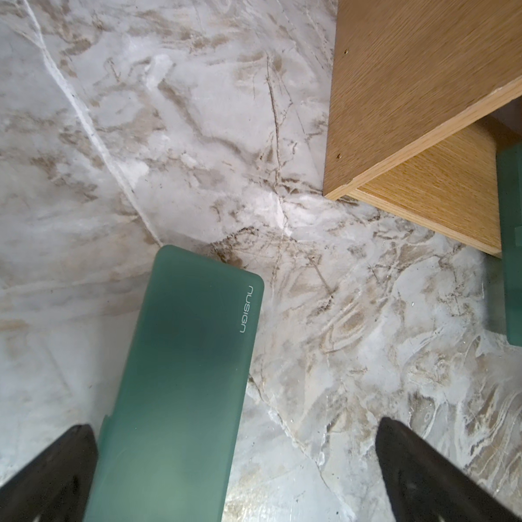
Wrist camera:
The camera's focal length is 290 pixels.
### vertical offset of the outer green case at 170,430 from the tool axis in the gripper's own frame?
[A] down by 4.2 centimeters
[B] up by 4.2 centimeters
A

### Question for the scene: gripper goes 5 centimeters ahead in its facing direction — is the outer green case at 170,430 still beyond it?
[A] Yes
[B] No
B

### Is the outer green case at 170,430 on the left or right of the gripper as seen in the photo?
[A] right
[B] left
B

